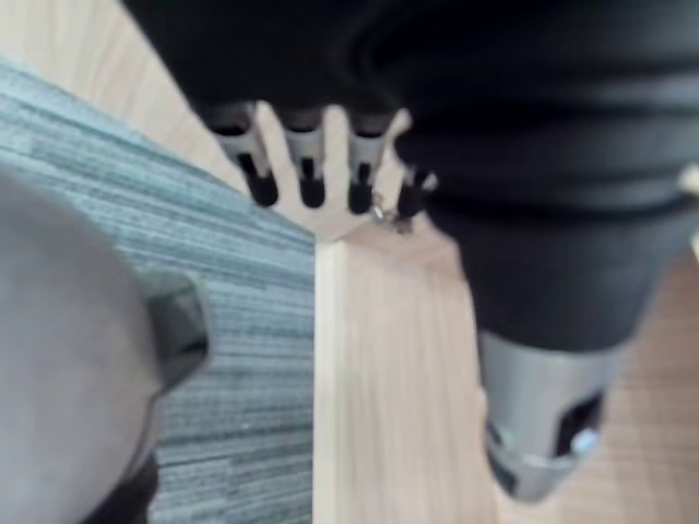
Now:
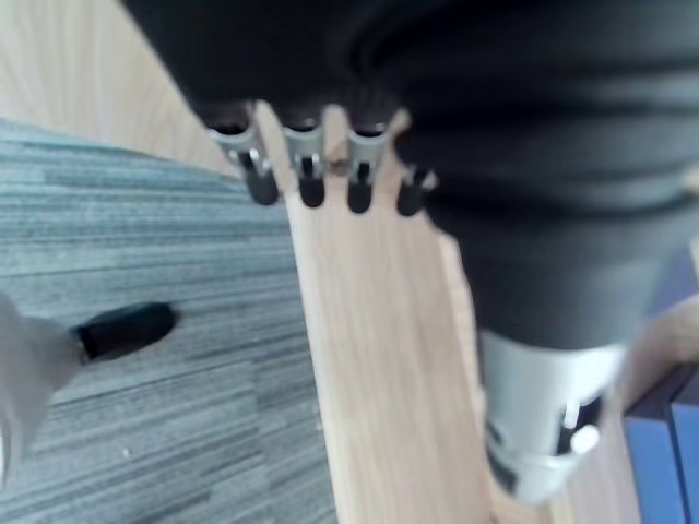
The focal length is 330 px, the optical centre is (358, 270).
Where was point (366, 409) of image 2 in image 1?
out of view
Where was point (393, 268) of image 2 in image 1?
[426, 355]
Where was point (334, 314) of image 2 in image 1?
[358, 405]
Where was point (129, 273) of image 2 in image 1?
hidden
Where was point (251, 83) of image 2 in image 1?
on the gripper
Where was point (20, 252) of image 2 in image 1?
out of view
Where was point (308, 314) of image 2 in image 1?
[320, 400]
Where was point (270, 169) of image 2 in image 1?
on the gripper
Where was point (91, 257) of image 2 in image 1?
hidden
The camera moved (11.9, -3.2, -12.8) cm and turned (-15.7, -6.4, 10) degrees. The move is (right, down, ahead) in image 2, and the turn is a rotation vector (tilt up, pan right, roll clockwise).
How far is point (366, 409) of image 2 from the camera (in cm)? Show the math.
In image 1: out of view, so can't triangulate
Depth by eye ≈ 61.9 cm
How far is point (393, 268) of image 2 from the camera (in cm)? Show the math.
In image 1: (426, 355)
Lens distortion: small
Without the rotation = (426, 355) rotated by (15.7, 6.4, -10) degrees = (469, 248)
Shift in x = 469 - 393 = 76 px
Pixels from centre = 469 - 358 = 111 px
Depth = (focal length * move right - pixels from centre * move ahead) / shift = (330 * 11.9 - 111 * (-12.8)) / 76 = (3927 - (-1420.8)) / 76 = 5347.8 / 76 = 70.4 cm
